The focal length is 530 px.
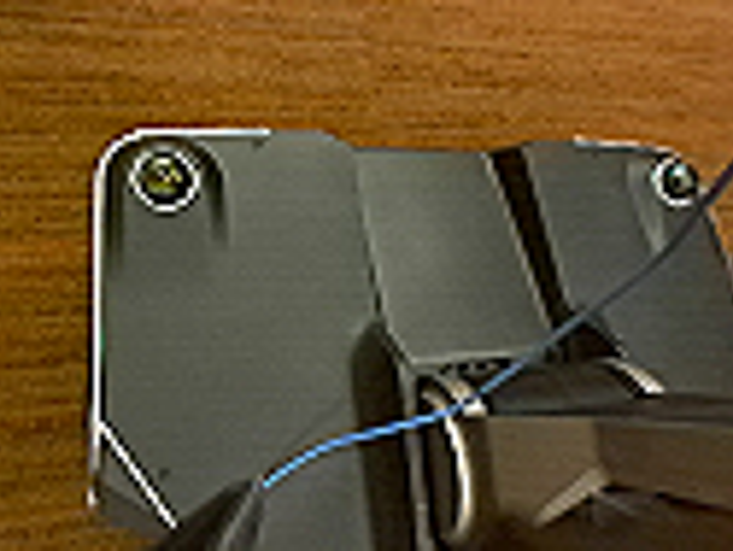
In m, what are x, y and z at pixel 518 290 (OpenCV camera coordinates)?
(0.153, 0.015, 0.547)

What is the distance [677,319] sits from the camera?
1.862 feet

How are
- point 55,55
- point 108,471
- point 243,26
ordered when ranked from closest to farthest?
point 108,471 → point 55,55 → point 243,26

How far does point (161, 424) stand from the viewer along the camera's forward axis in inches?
15.08

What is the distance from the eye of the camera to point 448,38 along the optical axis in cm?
90.2

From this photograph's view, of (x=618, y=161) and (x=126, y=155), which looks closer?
(x=126, y=155)

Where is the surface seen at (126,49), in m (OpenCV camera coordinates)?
(-0.346, -0.326, 0.745)

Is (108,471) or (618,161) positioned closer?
(108,471)

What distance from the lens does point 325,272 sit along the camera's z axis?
0.45 metres

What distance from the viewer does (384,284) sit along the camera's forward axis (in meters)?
0.50

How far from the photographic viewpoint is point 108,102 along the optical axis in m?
0.72

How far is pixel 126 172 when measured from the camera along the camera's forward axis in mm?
427

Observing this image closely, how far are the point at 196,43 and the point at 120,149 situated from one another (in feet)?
1.40

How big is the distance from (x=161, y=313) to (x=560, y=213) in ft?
1.31

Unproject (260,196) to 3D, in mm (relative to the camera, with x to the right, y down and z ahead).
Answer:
(-93, -69, 461)

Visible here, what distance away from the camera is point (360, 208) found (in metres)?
0.48

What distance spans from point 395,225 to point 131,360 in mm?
274

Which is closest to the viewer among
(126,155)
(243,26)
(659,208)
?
(126,155)

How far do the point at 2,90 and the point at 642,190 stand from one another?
804 millimetres

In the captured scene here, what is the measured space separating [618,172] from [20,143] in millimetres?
737

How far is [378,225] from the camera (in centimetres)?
52.6

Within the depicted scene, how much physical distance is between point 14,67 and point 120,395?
56.4 cm
